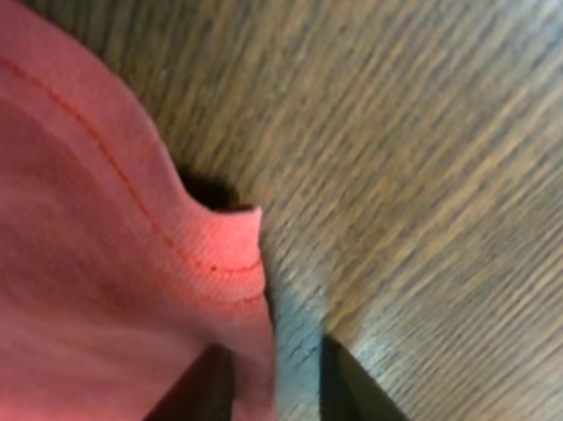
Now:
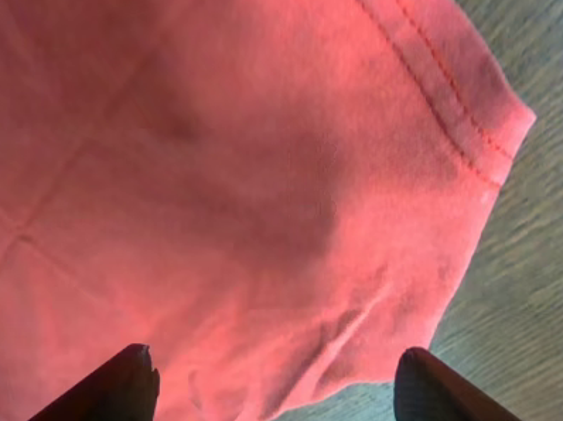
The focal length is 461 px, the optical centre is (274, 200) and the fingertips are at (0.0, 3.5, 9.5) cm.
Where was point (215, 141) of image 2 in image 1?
out of view
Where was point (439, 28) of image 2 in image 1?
[99, 112]
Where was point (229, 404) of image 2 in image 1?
out of view
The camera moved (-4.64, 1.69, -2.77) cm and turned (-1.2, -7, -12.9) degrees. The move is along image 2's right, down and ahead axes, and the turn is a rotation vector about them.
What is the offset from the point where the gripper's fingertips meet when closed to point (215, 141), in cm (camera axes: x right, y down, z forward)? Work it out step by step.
Match in image 1: out of view, so can't triangulate
Estimated depth ≈ 13.1 cm
Right of the camera = (x − centre x) × depth / focal length = (215 − 274) × 13.1 / 461 = -1.7 cm
Down from the camera = (y − centre y) × depth / focal length = (141 − 200) × 13.1 / 461 = -1.7 cm
Offset = (right, down, depth) − fingertips = (-1.7, -1.7, 13.1) − (0.0, 3.5, 9.5) = (-1.7, -5.2, 3.6) cm
Would the fingertips close on that exact spot? no
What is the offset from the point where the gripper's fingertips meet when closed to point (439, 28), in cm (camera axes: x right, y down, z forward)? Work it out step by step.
Match in image 1: (99, 112)
Lens distortion: small
With the camera's turn undone = (99, 112) rotated by (1.2, 7, 12.9) degrees = (184, 76)
Disparity in x = 184 − 439 = -255 px
Pixels from centre = 184 − 274 = -90 px
Depth = (focal length × move right − pixels from centre × move ahead) / disparity = (461 × (-4.64) − (-90) × (-2.77)) / (-255) = (-2139.04 − 249.3) / (-255) = -2388.34 / (-255) = 9.4 cm
Right of the camera = (x − centre x) × depth / focal length = (439 − 274) × 9.4 / 461 = 3.4 cm
Down from the camera = (y − centre y) × depth / focal length = (28 − 200) × 9.4 / 461 = -3.5 cm
Offset = (right, down, depth) − fingertips = (3.4, -3.5, 9.4) − (0.0, 3.5, 9.5) = (3.4, -7.0, -0.1) cm
Would the fingertips close on that exact spot? no
